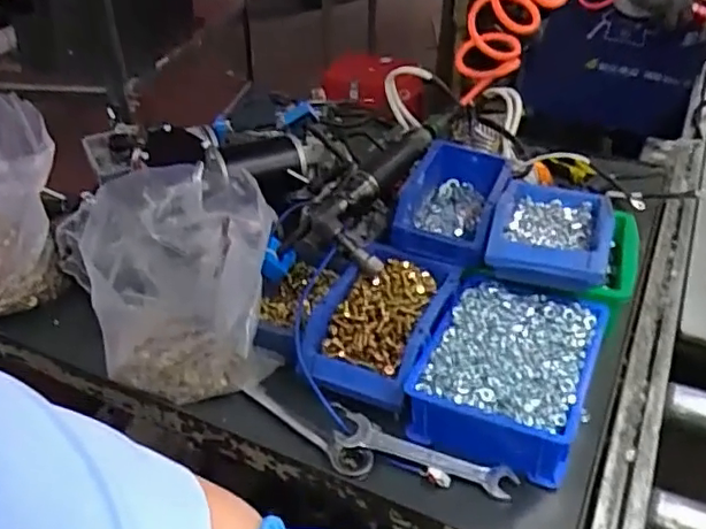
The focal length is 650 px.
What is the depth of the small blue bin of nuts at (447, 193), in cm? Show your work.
Edges: (464, 146), (427, 257)
True size parallel to the image plane ≈ 13.5 cm
Apparent size = √((464 − 427)² + (257 − 146)²) = 117 px
Distance = focal length × true size / apparent size = 650 × 13.5 / 117 = 75.0 cm
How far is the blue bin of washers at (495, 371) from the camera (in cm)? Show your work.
Edges: (527, 289), (475, 463)
True size parallel to the image plane ≈ 17.5 cm
Apparent size = √((527 − 475)² + (463 − 289)²) = 182 px
Distance = focal length × true size / apparent size = 650 × 17.5 / 182 = 62.5 cm
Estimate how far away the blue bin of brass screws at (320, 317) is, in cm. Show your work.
Edges: (407, 252), (342, 395)
True size parallel to the image plane ≈ 16.2 cm
Apparent size = √((407 − 342)² + (395 − 252)²) = 157 px
Distance = focal length × true size / apparent size = 650 × 16.2 / 157 = 67.1 cm
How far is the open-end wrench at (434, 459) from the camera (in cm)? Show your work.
Edges: (334, 432), (510, 495)
True size parallel to the image plane ≈ 16.4 cm
Apparent size = √((510 − 334)² + (495 − 432)²) = 187 px
Distance = focal length × true size / apparent size = 650 × 16.4 / 187 = 57.0 cm
